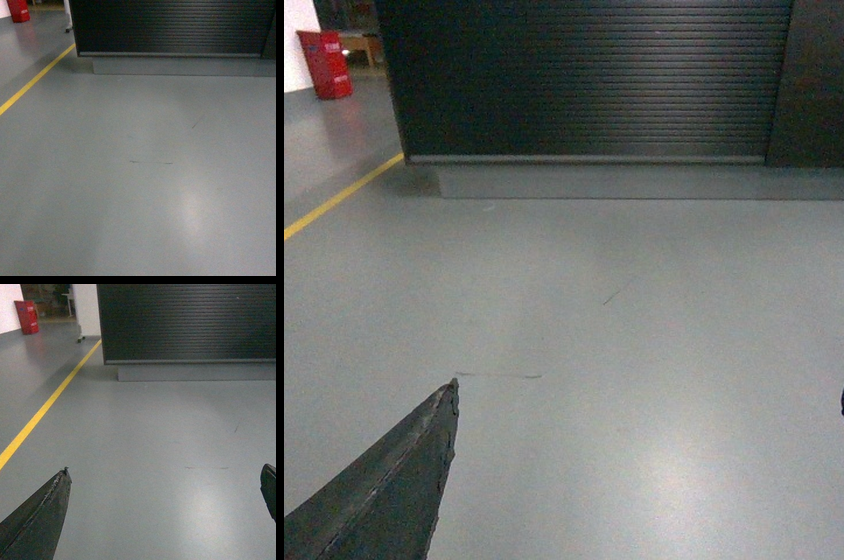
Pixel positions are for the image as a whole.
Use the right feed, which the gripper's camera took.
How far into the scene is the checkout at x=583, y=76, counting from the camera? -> 167.3 cm, roughly.
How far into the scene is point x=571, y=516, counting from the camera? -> 70.7 cm, roughly.
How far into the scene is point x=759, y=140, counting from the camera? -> 167.7 cm, roughly.
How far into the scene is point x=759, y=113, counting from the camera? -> 163.5 cm, roughly.
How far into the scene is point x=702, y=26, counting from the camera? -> 154.1 cm, roughly.
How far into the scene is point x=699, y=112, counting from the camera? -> 167.0 cm, roughly.
